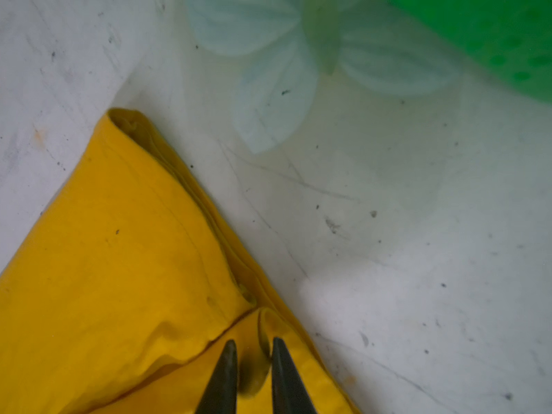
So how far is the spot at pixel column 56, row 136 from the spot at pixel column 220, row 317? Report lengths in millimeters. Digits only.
132
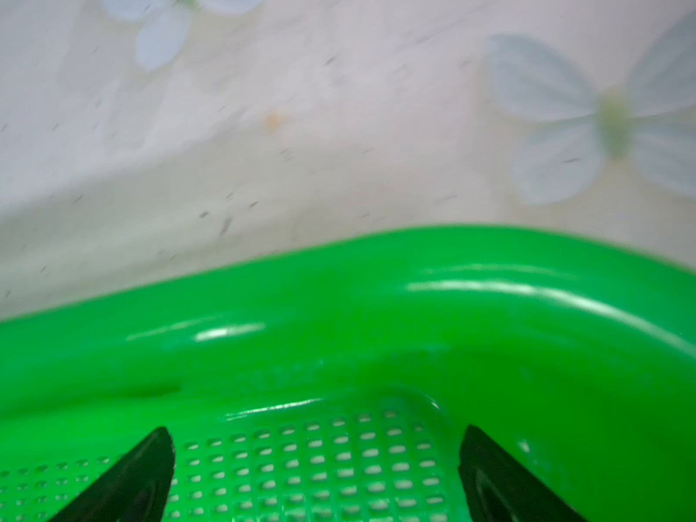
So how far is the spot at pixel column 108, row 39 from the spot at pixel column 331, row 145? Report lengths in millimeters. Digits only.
159
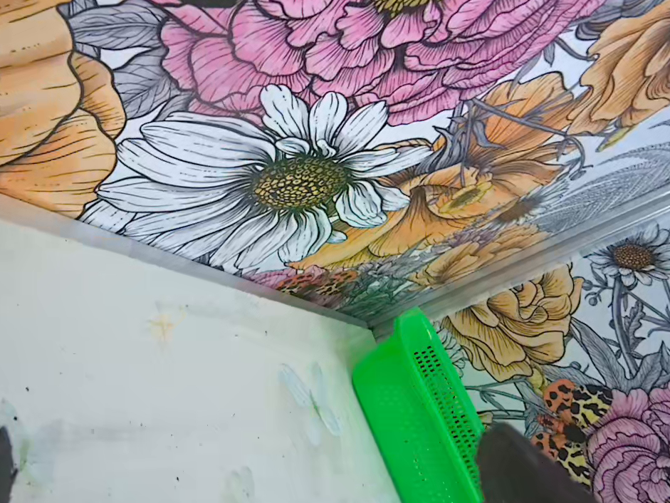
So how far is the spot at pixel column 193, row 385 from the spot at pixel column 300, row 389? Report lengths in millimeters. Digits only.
188
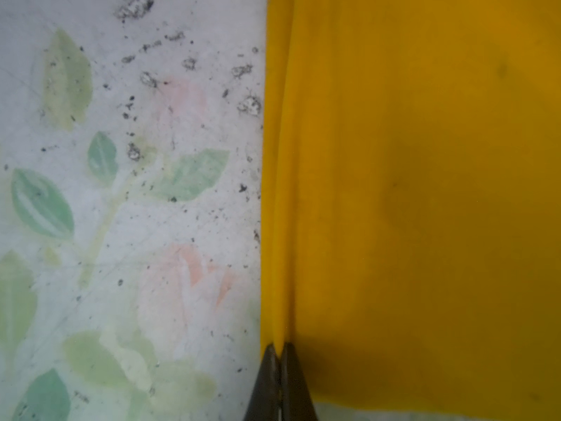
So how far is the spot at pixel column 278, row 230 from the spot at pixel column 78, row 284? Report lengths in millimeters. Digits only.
89
